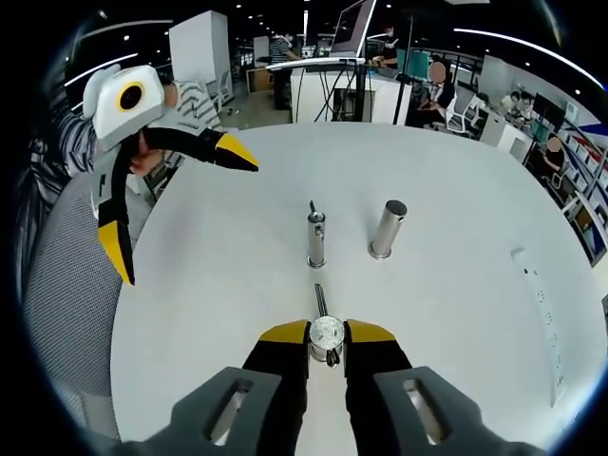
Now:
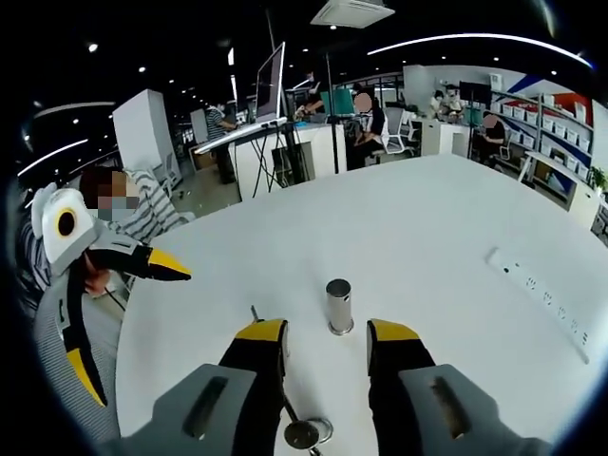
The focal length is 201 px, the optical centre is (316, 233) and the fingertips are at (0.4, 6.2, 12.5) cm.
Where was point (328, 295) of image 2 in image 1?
[384, 212]
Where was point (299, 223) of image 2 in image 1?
[359, 155]
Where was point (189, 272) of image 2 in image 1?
[257, 163]
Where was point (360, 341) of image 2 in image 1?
[392, 270]
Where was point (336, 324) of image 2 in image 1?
[377, 246]
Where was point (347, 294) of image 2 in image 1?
[402, 215]
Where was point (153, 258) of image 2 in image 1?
[222, 143]
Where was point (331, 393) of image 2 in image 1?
[356, 309]
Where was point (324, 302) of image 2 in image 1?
[368, 226]
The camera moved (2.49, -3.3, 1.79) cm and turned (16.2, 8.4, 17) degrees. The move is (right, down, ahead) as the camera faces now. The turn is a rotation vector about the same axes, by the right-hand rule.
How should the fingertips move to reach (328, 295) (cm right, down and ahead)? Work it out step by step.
Same point in image 1: (384, 212)
Lens distortion: too large to triangulate
Estimated depth ≈ 15.3 cm
Right of the camera ≈ 0.9 cm
Down from the camera ≈ 4.9 cm
From the fingertips = (right, down, depth) − fingertips = (0.9, 4.9, 15.3) − (0.4, 6.2, 12.5) = (0.5, -1.3, 2.8) cm
Between the fingers? no
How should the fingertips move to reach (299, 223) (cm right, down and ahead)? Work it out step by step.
Same point in image 1: (359, 155)
Lens distortion: too large to triangulate
Estimated depth ≈ 36.0 cm
Right of the camera = (x − centre x) × depth ÷ focal length = (299 − 316) × 36.0 ÷ 201 = -3.0 cm
Down from the camera = (y − centre y) × depth ÷ focal length = (223 − 233) × 36.0 ÷ 201 = -1.8 cm
From the fingertips = (right, down, depth) − fingertips = (-3.0, -1.8, 36.0) − (0.4, 6.2, 12.5) = (-3.4, -8.0, 23.5) cm
Between the fingers? no
